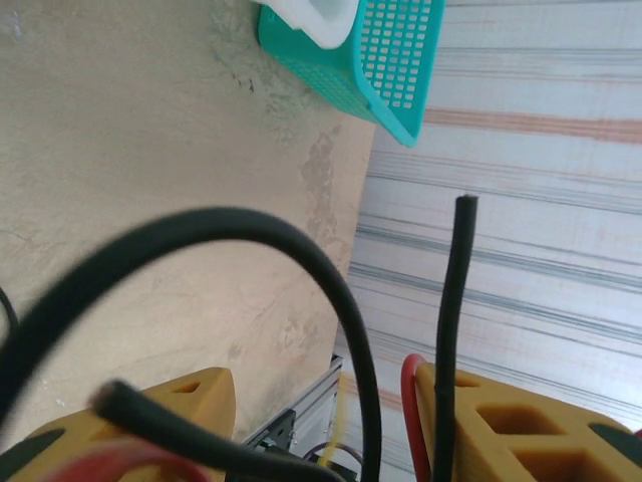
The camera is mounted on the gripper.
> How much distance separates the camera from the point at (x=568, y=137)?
617 mm
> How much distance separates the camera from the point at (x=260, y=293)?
421 mm
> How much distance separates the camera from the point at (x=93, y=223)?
228 mm
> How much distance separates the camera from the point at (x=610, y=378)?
600 mm
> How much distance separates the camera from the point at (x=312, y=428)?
681 mm
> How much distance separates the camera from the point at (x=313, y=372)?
626 mm
